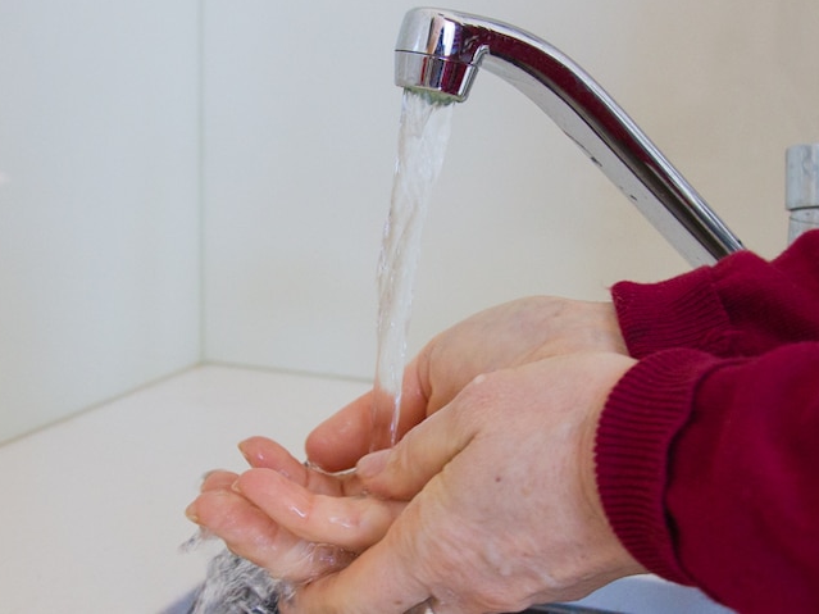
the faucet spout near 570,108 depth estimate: 24.6 in
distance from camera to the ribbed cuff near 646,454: 19.3 in
